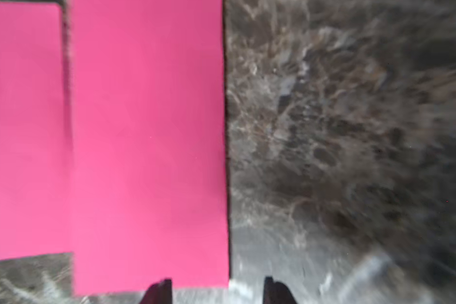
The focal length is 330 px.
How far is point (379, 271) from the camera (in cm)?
11.1
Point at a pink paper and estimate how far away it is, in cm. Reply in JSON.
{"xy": [119, 130], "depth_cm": 13.4}
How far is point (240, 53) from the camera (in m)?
0.130
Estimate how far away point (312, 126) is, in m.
0.119
